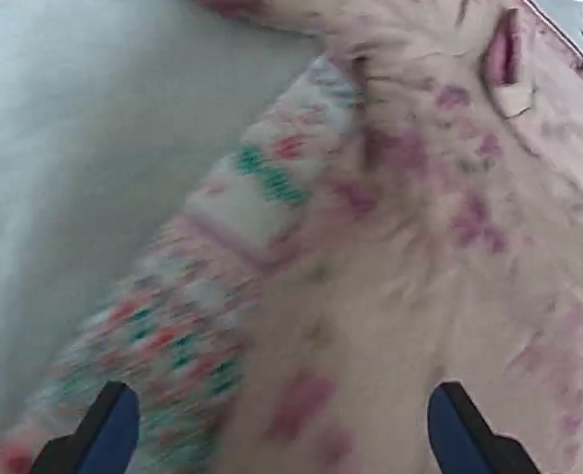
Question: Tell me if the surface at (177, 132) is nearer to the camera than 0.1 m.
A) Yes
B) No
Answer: B) No

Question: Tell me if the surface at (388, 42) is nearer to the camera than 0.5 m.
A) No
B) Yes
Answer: B) Yes

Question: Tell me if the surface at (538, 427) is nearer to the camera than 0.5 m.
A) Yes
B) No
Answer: A) Yes

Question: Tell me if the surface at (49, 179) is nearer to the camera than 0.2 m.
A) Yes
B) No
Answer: A) Yes

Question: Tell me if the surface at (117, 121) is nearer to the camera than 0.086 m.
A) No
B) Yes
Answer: A) No

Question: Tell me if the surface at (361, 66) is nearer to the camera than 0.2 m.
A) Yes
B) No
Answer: B) No

